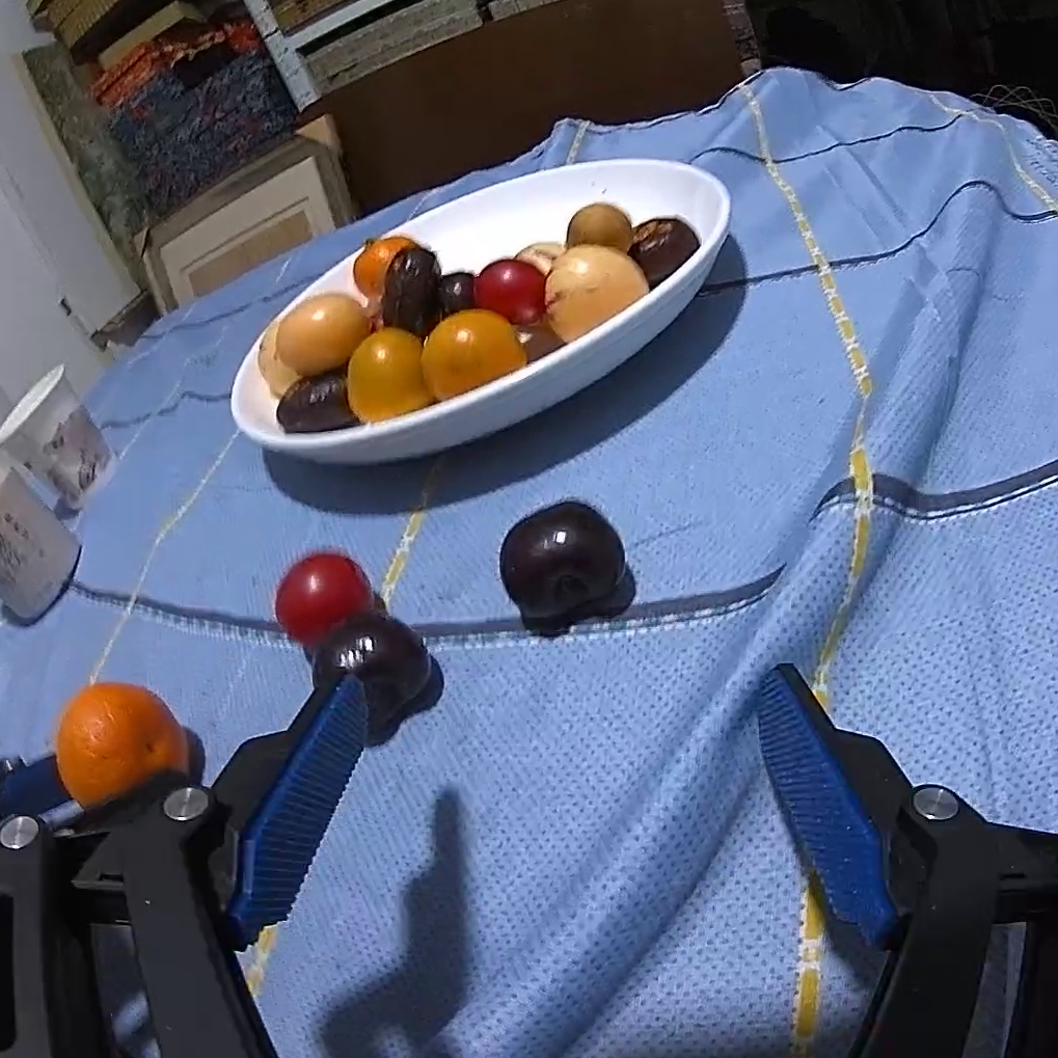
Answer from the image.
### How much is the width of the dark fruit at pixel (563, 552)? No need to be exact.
About 3 centimeters, judging by the image.

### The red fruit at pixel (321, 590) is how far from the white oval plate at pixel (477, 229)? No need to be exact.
I'd say 28 centimeters.

